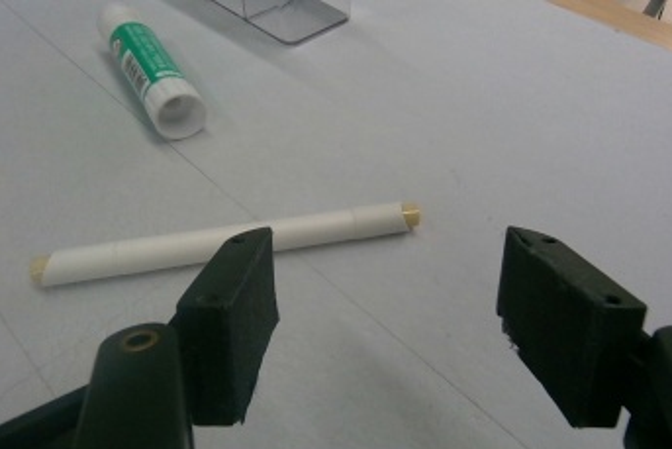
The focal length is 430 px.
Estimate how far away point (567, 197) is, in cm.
20.4
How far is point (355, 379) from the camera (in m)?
0.14
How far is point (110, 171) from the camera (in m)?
0.19
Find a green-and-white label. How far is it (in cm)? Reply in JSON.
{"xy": [144, 59], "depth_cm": 20.4}
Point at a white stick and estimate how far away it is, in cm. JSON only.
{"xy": [116, 259], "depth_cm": 15.4}
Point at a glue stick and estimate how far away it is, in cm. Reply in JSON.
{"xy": [167, 93], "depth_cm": 19.1}
